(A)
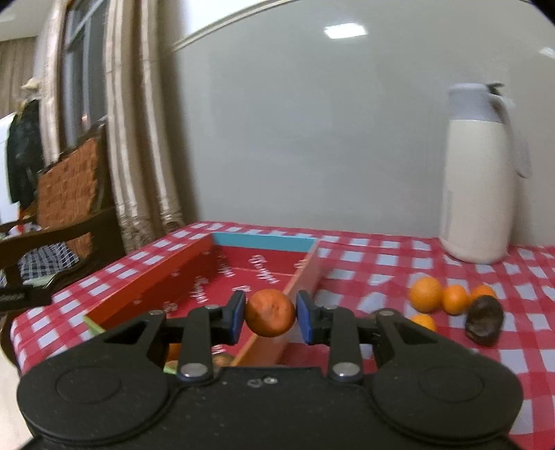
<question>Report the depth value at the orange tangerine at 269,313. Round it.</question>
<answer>Approximately 12 centimeters</answer>
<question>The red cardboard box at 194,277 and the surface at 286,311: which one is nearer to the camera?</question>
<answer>The surface at 286,311</answer>
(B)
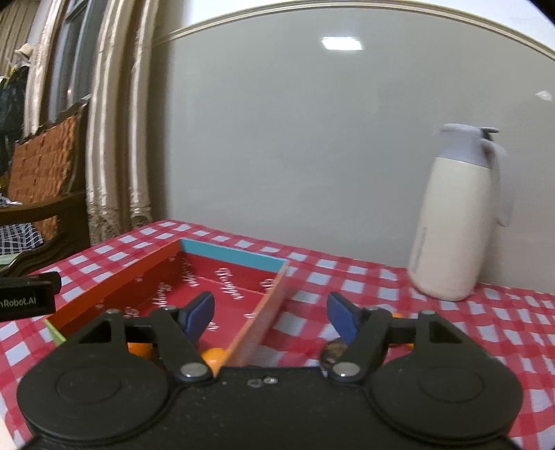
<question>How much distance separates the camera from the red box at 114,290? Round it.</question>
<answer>Approximately 25 centimeters</answer>
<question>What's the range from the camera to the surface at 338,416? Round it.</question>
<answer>Approximately 4 centimeters</answer>
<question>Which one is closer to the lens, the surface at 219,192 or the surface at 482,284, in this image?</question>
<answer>The surface at 482,284</answer>
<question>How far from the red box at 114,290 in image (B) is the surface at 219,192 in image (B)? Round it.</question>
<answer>Approximately 40 centimeters</answer>
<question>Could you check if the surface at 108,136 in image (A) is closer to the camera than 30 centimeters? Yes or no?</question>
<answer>No</answer>
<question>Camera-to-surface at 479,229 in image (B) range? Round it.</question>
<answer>Approximately 28 centimeters</answer>
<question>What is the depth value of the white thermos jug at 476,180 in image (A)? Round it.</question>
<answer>Approximately 26 centimeters</answer>
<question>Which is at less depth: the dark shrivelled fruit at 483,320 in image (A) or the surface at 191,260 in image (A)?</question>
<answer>The dark shrivelled fruit at 483,320 in image (A)</answer>
